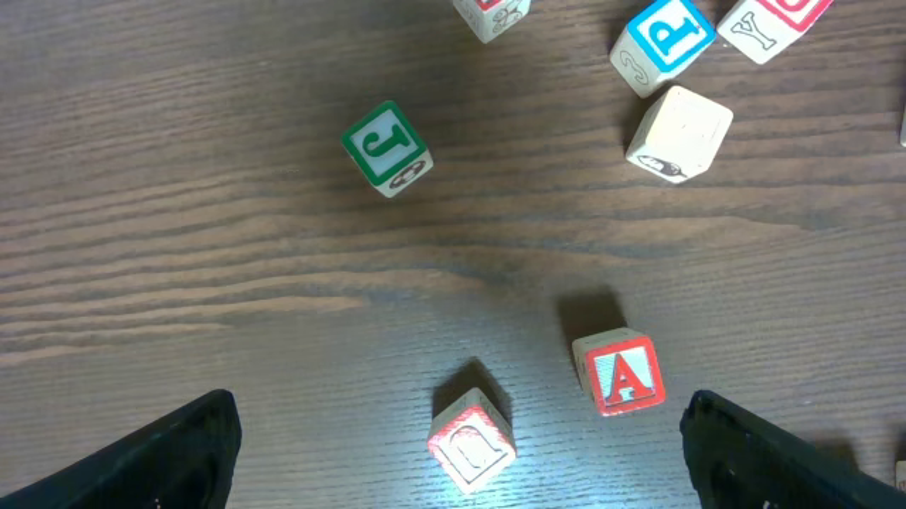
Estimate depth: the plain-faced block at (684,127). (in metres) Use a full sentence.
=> The plain-faced block at (684,127) lies at roughly 0.20 m from the camera.
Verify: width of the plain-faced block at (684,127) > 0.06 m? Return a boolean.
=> false
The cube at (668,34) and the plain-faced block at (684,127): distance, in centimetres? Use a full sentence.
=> As the crow flies, the cube at (668,34) to the plain-faced block at (684,127) is 4 cm.
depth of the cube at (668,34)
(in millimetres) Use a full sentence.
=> The z-distance from the camera to the cube at (668,34) is 202 mm.
